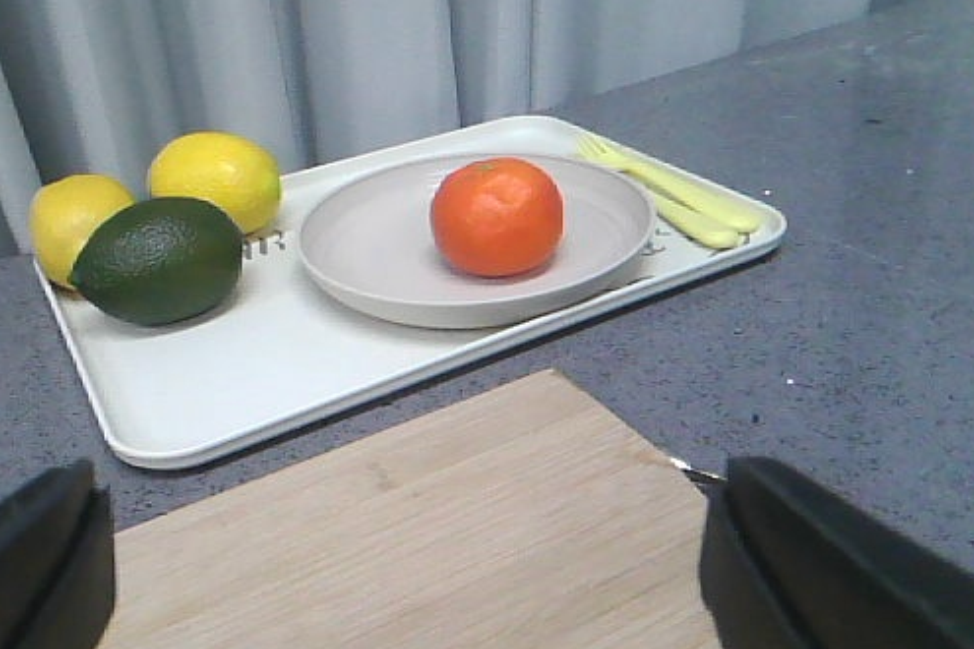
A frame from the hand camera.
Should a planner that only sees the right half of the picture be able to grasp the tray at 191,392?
no
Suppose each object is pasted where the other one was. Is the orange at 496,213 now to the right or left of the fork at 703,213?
right
